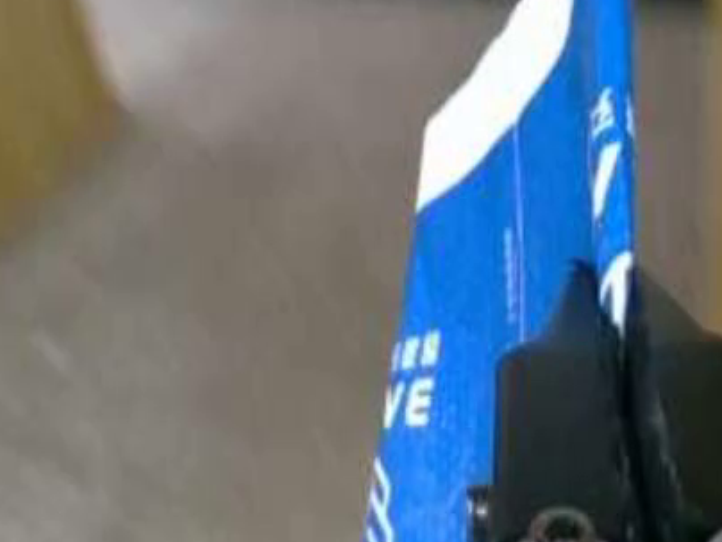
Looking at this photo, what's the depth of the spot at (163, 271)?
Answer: The depth of the spot at (163, 271) is 731 millimeters.
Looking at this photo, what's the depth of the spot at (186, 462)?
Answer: The depth of the spot at (186, 462) is 583 millimeters.
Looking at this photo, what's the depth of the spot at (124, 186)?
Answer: The depth of the spot at (124, 186) is 827 millimeters.
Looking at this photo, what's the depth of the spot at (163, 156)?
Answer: The depth of the spot at (163, 156) is 853 millimeters.
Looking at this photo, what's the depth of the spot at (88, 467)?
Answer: The depth of the spot at (88, 467) is 602 millimeters.
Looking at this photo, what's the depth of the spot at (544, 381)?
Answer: The depth of the spot at (544, 381) is 116 millimeters.
